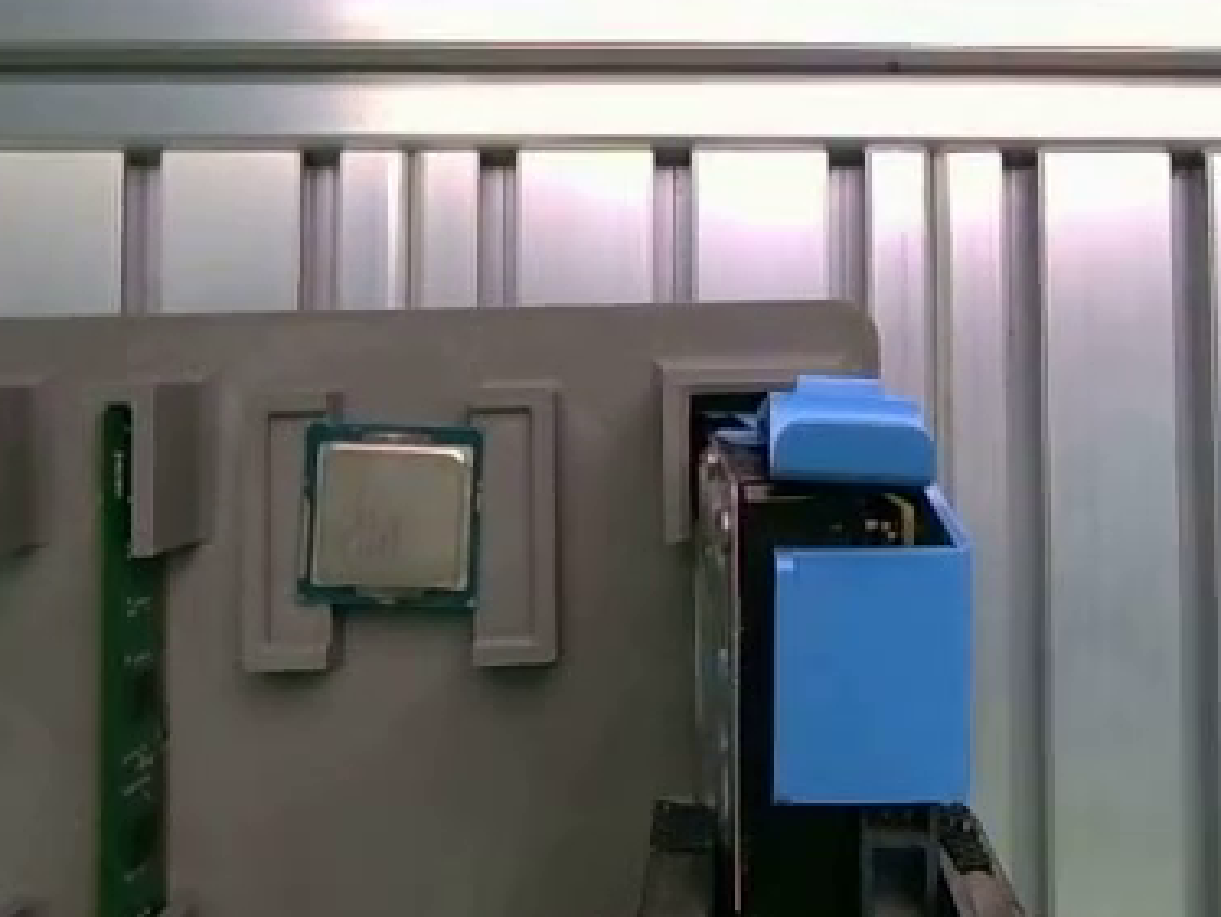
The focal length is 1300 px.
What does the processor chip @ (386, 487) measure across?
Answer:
Approx. 35 millimeters.
